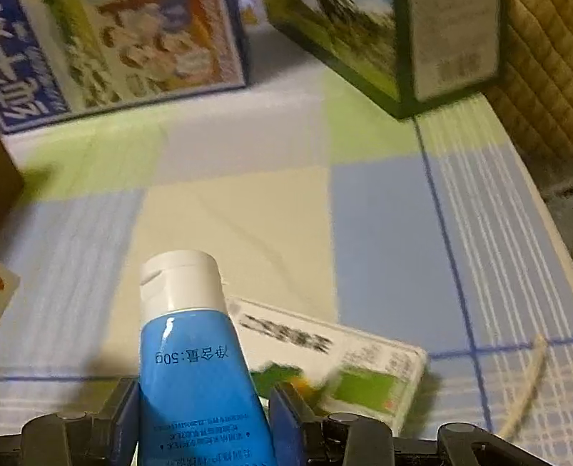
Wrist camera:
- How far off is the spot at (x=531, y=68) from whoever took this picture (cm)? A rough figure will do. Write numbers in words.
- Fifty-eight centimetres
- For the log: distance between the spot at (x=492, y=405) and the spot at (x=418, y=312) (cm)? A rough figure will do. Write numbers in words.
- Seven centimetres
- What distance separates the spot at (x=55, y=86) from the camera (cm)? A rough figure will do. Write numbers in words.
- Fifty centimetres
